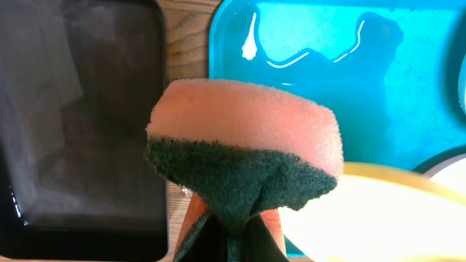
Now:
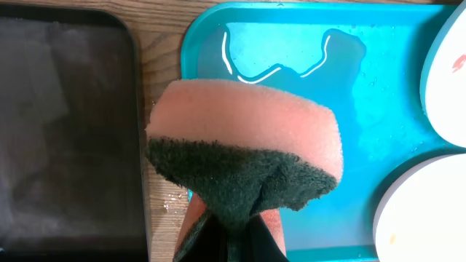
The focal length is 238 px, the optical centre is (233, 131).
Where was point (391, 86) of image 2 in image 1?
[426, 76]
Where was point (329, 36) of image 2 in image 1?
[364, 20]
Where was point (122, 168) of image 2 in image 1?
[144, 150]
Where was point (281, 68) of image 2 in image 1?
[310, 52]
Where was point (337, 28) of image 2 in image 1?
[373, 12]
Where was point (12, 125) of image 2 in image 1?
[39, 103]
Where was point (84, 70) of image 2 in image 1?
[110, 48]
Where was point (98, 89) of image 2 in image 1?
[123, 68]
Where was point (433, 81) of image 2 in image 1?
out of view
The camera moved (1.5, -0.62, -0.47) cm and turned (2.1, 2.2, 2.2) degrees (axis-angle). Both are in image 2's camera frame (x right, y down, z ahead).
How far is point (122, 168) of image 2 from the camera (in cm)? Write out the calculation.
In image 1: (144, 150)
Lens distortion: small
Without the rotation = (144, 150) rotated by (-2.1, -2.2, -2.2) degrees = (134, 163)
Shift in x = 134 − 122 = 12 px
Pixels from centre = 134 − 233 = -99 px
Depth = (focal length × move right − pixels from centre × move ahead) ÷ shift = (238 × 1.5 − (-99) × (-0.47)) ÷ 12 = (357 − 46.53) ÷ 12 = 310.47 ÷ 12 = 25.9 cm
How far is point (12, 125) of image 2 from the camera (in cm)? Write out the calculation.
In image 1: (39, 103)
Lens distortion: small
Without the rotation = (39, 103) rotated by (-2.1, -2.2, -2.2) degrees = (23, 119)
Shift in x = 23 − 12 = 11 px
Pixels from centre = 23 − 233 = -210 px
Depth = (focal length × move right − pixels from centre × move ahead) ÷ shift = (238 × 1.5 − (-210) × (-0.47)) ÷ 11 = (357 − 98.7) ÷ 11 = 258.3 ÷ 11 = 23.5 cm
